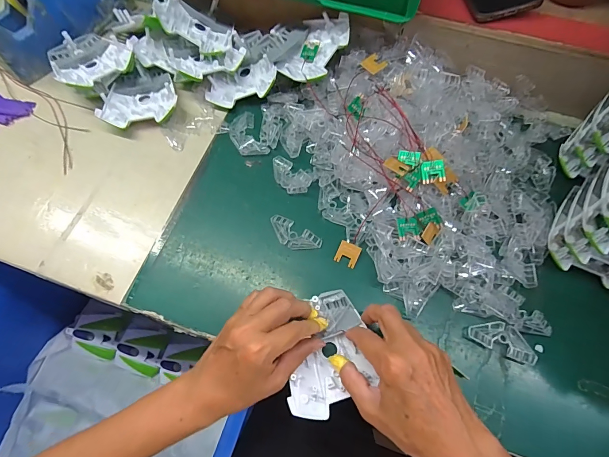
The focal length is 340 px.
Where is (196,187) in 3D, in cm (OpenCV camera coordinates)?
(-13.6, -5.2, 42.9)

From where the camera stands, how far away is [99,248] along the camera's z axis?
39.8 cm

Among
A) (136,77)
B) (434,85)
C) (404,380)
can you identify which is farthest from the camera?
(136,77)

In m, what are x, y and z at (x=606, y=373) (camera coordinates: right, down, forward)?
(0.309, 0.149, 0.349)

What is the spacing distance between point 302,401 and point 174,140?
0.352m

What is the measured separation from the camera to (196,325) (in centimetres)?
36.7

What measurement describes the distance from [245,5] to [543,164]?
18.44 inches

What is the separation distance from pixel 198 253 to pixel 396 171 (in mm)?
246

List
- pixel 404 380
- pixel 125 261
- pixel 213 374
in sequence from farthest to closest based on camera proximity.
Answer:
pixel 125 261 > pixel 213 374 > pixel 404 380

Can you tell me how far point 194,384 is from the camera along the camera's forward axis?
0.990 feet

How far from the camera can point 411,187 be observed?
386 millimetres

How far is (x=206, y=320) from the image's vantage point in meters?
0.369

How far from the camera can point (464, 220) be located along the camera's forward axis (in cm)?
39.3

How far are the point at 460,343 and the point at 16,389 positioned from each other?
0.775 meters

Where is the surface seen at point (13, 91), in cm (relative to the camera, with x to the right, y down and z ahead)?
(-41.3, -19.5, 48.3)

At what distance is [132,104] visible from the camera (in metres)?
0.468

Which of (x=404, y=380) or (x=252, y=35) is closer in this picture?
(x=404, y=380)

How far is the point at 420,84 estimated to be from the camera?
430mm

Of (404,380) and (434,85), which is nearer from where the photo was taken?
(404,380)

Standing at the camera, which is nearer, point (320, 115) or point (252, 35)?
point (320, 115)

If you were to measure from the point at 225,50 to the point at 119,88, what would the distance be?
157 millimetres

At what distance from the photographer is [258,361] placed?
288 mm

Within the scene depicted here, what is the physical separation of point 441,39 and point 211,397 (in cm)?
48.4
